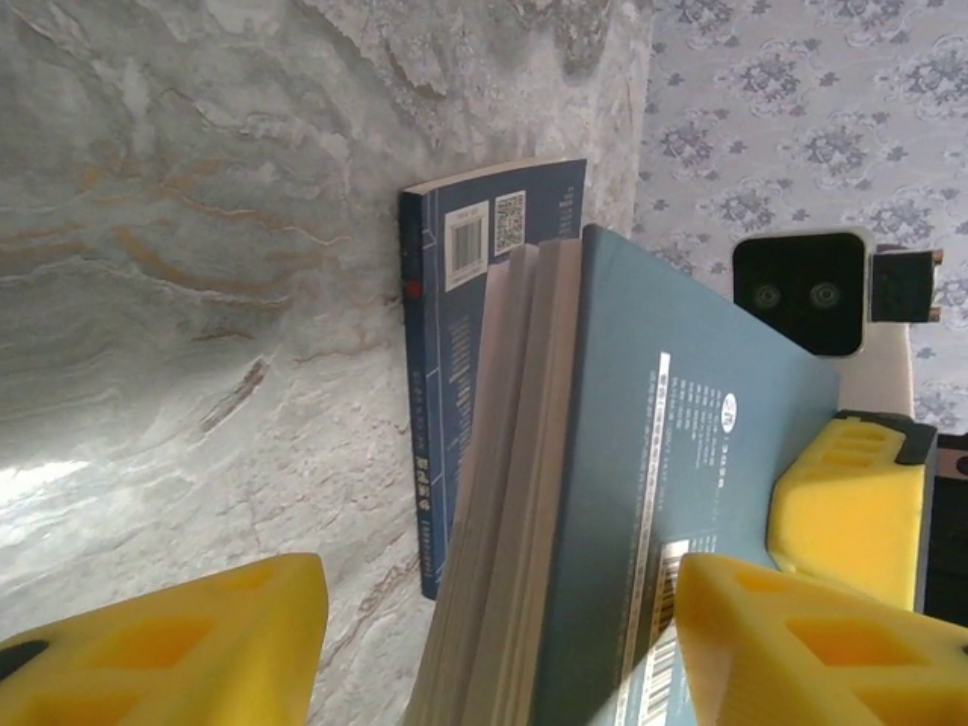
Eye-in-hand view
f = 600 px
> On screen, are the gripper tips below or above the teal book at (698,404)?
below
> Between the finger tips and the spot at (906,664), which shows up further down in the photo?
the spot at (906,664)
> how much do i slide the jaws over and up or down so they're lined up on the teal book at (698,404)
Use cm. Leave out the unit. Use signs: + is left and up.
(-3.2, +2.4)
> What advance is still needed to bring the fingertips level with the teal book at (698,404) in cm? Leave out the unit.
1.5
